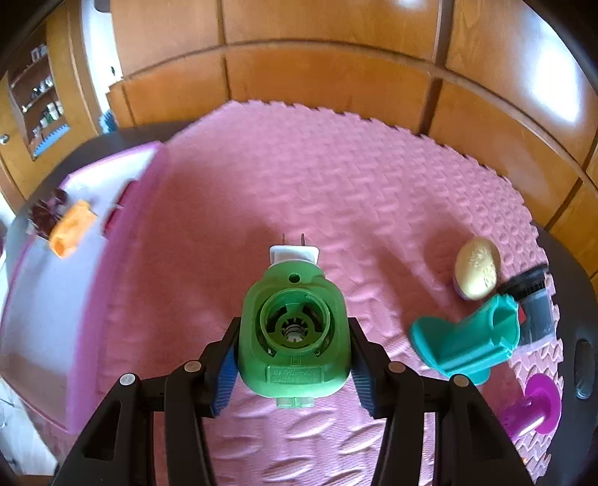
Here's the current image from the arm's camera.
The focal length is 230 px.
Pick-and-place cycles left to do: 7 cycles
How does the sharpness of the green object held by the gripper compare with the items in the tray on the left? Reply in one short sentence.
The green object is in sharper focus, while the items in the tray look blurry.
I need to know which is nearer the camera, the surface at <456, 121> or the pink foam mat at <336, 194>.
pink foam mat at <336, 194>
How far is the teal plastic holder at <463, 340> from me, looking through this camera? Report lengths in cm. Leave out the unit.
9.8
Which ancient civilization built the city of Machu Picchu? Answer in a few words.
The Inca civilization
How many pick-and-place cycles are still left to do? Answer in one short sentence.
There are 7 cycles left to do.
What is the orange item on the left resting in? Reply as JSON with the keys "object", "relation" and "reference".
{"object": "orange item", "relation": "in", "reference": "white tray with a pink rim"}
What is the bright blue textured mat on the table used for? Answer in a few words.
The mat is pink, not blue.
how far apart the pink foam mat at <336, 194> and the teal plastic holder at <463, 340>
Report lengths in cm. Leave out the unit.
16.1
